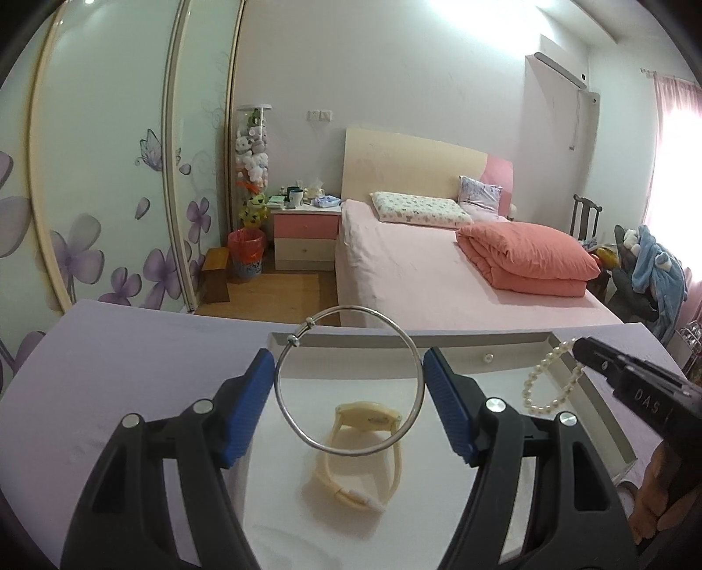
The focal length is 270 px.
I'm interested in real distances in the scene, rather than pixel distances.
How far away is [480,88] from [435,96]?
1.515ft

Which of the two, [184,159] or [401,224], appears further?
[401,224]

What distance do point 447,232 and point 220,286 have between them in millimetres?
1458

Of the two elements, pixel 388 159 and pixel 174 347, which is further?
pixel 388 159

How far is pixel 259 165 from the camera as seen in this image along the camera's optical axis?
1.69 meters

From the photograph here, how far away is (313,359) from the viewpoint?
242 millimetres

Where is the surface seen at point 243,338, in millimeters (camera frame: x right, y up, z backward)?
(-115, -56, -272)

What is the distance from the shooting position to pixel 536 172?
199.9cm

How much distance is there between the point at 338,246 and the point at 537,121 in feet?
7.50

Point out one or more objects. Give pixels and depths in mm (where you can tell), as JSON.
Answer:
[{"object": "thin silver bangle", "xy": [351, 308]}, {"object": "cream wristwatch", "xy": [368, 417], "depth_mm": 167}, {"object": "pearl bracelet", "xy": [533, 379]}, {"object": "pink bed", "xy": [439, 271], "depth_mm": 1166}]

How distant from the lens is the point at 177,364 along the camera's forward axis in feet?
0.73

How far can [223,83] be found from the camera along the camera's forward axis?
1345 millimetres

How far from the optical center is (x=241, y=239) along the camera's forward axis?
1.82 metres

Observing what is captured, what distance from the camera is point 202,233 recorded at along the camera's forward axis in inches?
59.71

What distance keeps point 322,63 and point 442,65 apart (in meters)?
0.95

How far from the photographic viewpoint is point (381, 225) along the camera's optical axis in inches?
62.97

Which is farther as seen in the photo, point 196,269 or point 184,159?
point 196,269

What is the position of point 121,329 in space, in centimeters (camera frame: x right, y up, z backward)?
(-28.7, -5.5, -24.4)
